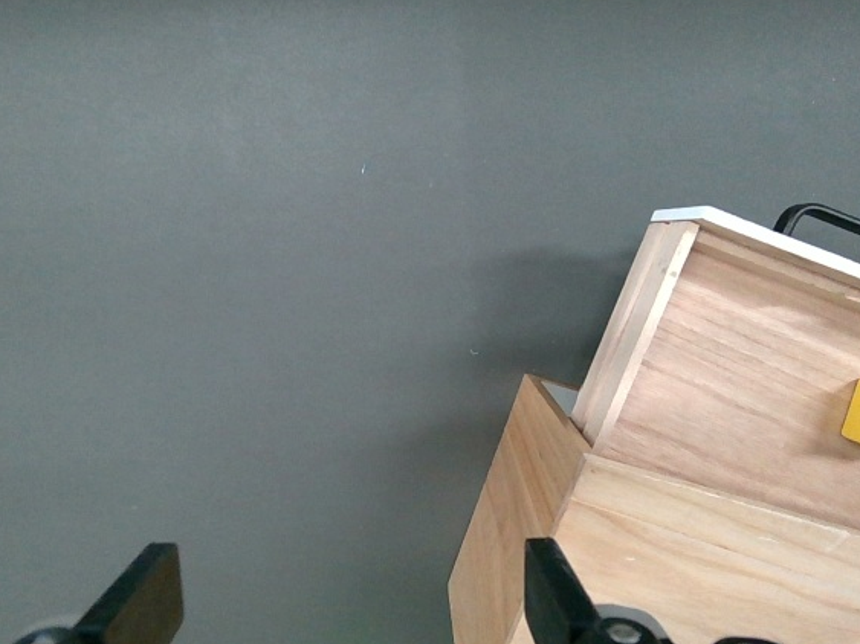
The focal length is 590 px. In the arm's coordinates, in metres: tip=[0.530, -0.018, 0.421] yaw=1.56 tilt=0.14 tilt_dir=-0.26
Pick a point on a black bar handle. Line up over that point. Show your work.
Black bar handle: pixel (817, 211)
Where the gripper would land: (397, 322)
Gap right in the image ≈ 0.306 m
Gap up in the image ≈ 0.100 m
Image right, in the arm's axes = (cos(yaw), sin(yaw)) = (cos(1.56), sin(1.56)) = (0.011, 1.000)
Image up, in the arm's axes = (-sin(yaw), cos(yaw)) = (-1.000, 0.011)
Move = gap right · image right + gap up · image up = 0.306 · (0.011, 1.000) + 0.100 · (-1.000, 0.011) = (-0.097, 0.307) m
Goal = tip + move = (0.530, -0.018) + (-0.097, 0.307) = (0.433, 0.289) m
Distance to move = √((-0.097)² + 0.307²) = 0.322 m
Lined up before the move (within 0.02 m)? 0.322 ≥ 0.02, so no
